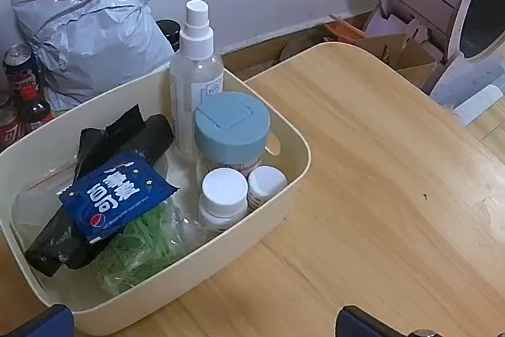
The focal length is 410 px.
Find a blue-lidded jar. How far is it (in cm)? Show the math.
Location: (231, 132)
Edges: (194, 129), (268, 132)
Apparent size = √((268 − 194)² + (132 − 129)²) = 74 px
Actual size ≈ 4.7 cm
Distance = focal length × actual size / apparent size = 410 × 4.7 / 74 = 26.0 cm
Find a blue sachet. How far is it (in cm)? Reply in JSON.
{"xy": [114, 195], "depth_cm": 25.9}
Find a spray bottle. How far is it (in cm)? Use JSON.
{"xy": [196, 77], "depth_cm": 26.6}
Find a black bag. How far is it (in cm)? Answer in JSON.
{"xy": [62, 245], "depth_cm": 24.4}
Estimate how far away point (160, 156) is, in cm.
31.5
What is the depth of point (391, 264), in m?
0.296
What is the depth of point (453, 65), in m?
0.979
